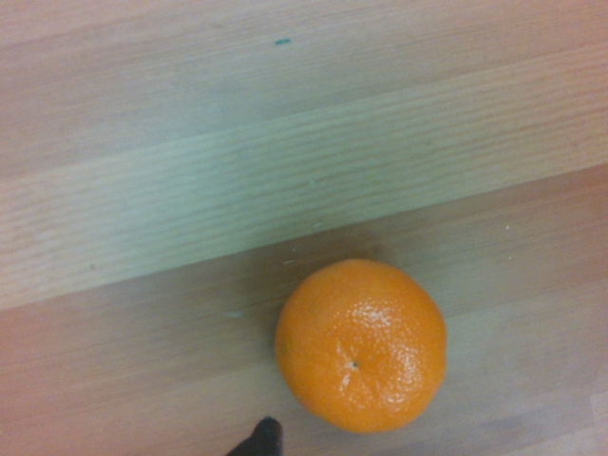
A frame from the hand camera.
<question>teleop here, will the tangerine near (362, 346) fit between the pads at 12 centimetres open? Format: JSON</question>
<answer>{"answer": true}</answer>
